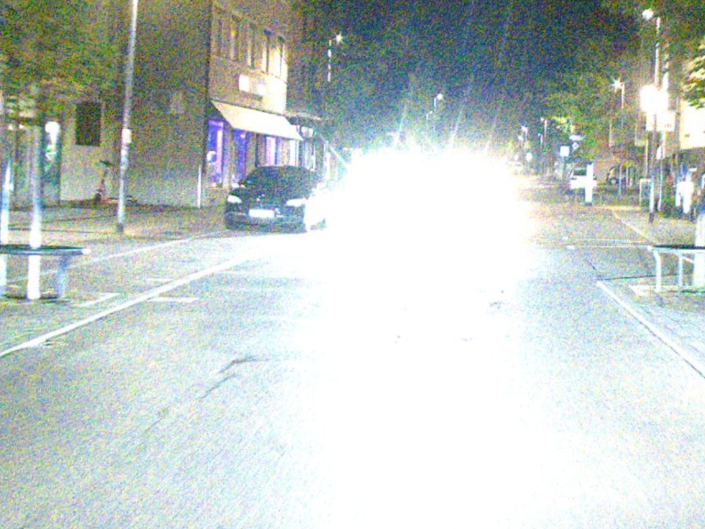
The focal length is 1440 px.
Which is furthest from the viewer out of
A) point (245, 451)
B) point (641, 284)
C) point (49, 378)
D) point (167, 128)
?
point (167, 128)

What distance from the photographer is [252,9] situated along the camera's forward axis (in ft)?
162

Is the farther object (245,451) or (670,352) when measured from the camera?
(670,352)

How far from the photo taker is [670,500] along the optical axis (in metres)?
6.99

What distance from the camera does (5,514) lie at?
6.75 m

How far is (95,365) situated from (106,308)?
433 cm

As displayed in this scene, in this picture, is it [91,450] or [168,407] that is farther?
[168,407]

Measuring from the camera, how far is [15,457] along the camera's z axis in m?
8.09

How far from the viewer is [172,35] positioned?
44.4 metres

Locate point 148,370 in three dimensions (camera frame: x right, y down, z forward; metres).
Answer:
(-1.55, 0.77, 11.37)

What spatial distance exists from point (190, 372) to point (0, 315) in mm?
4237

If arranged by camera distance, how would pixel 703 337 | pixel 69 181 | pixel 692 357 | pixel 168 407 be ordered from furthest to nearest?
pixel 69 181 → pixel 703 337 → pixel 692 357 → pixel 168 407

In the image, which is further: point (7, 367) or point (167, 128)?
point (167, 128)

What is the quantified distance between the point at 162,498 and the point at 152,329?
289 inches

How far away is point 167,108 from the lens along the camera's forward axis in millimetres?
44099

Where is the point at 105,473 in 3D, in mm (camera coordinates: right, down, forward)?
(-1256, 1017, 7673)

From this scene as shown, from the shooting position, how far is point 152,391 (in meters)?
10.3

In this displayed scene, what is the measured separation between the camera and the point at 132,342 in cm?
1312

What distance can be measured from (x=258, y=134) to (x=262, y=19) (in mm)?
5154

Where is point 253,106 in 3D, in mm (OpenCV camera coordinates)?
(-3375, -5226, 50026)

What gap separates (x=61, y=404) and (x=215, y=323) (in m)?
5.13

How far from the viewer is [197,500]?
7075mm

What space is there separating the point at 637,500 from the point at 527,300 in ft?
35.9
